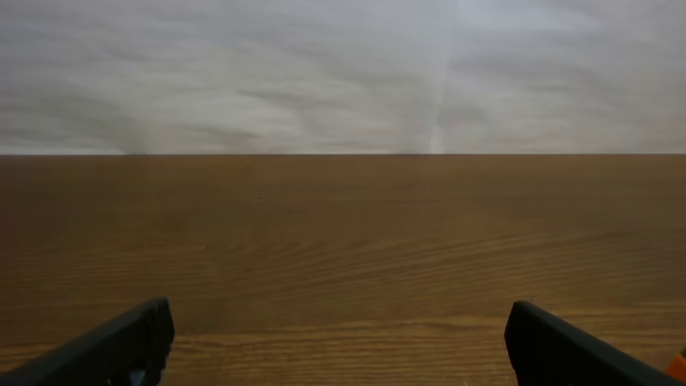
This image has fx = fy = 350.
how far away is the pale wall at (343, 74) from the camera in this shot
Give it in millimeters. 582 millimeters
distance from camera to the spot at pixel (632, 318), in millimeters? 330 millimeters
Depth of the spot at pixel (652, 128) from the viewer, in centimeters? 69.7 centimeters
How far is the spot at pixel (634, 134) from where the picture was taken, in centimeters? 70.0 centimeters
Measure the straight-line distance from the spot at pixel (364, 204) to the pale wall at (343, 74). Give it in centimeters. 23.3 centimeters
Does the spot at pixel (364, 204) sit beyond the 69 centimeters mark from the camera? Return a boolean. false
